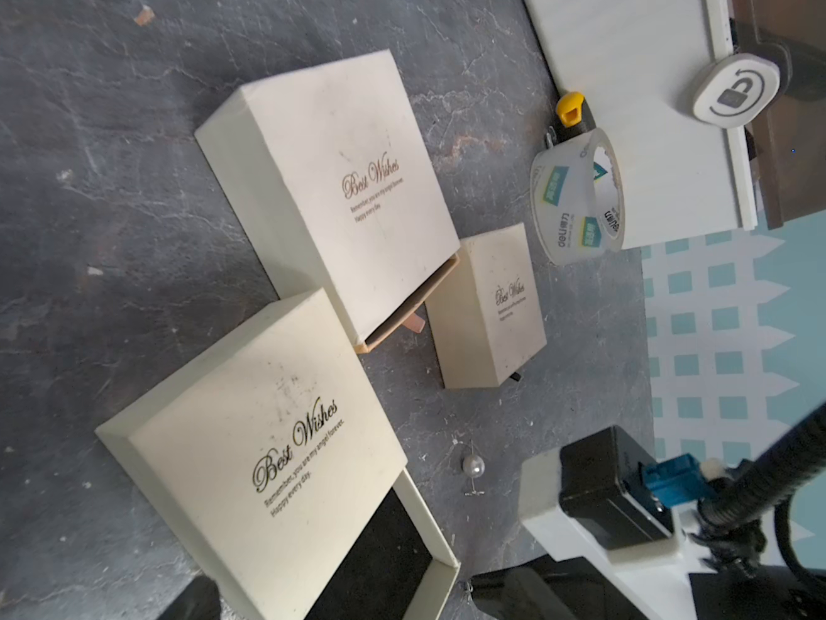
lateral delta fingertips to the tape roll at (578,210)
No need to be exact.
7 inches right.
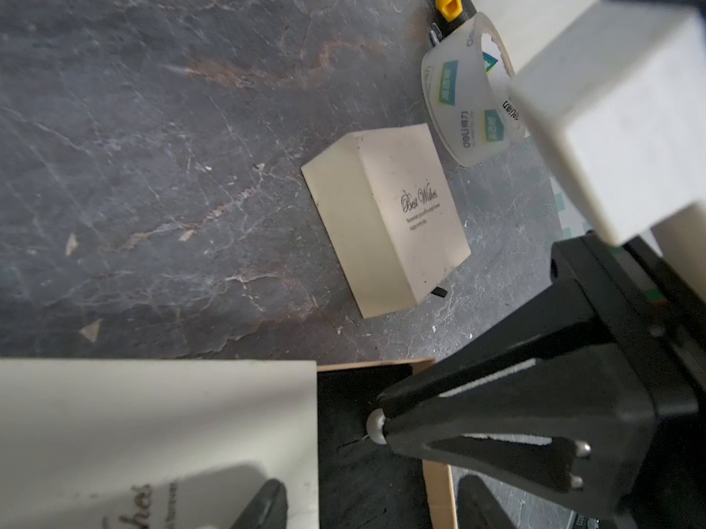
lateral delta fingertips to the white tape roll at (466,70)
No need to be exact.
3 inches right.
